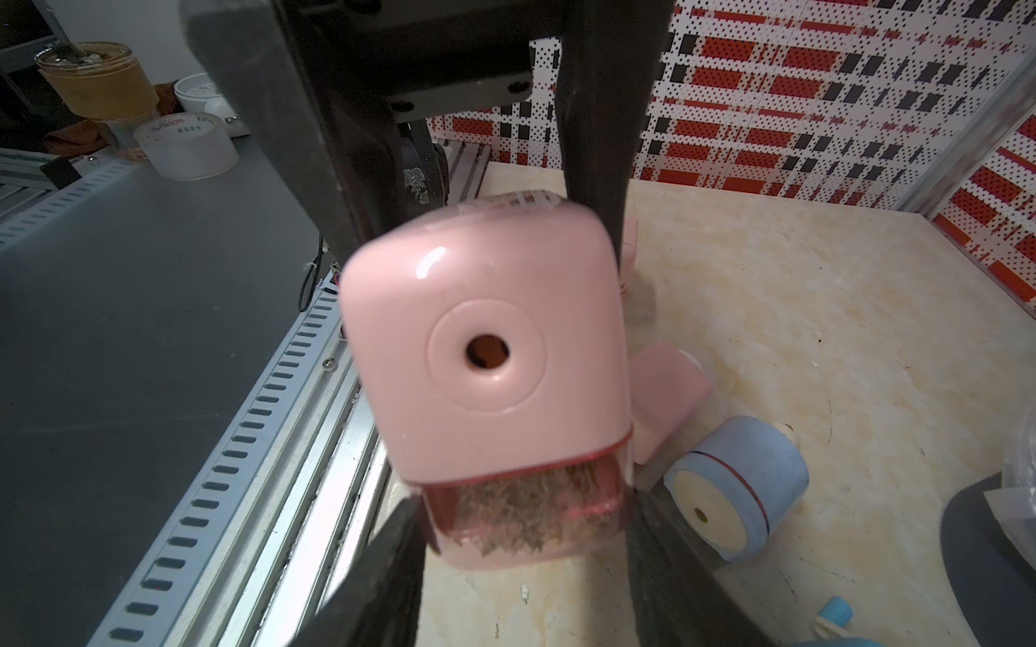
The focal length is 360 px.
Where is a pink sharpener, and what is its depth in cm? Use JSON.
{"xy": [480, 300], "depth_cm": 6.7}
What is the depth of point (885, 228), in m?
0.555
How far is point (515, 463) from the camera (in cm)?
7.8
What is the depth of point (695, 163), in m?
0.615
